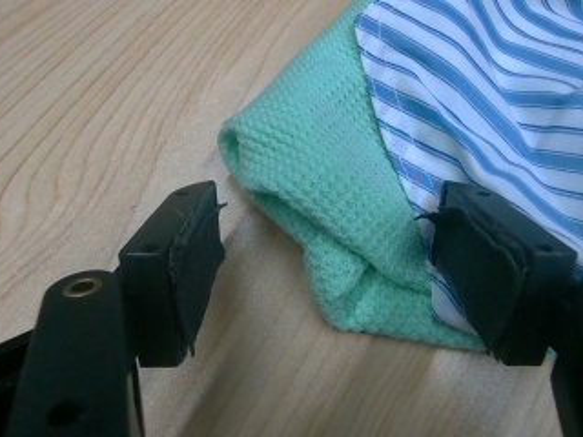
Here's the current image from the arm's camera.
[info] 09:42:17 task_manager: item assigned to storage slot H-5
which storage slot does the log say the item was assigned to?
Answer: the log says it was assigned to slot H-5.
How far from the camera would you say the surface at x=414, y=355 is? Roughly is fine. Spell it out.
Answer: Ten centimetres
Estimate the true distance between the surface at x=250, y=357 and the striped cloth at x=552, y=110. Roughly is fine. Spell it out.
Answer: Ten centimetres
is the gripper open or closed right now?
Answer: it's open, with a wide gap between the two fingers.
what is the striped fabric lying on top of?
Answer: it's lying on top of the green textured cloth.
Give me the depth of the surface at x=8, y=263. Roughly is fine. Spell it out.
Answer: Eleven centimetres
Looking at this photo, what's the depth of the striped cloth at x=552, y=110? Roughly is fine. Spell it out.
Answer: Eleven centimetres
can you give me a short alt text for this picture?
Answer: gripper over folded cloths on a wooden surface
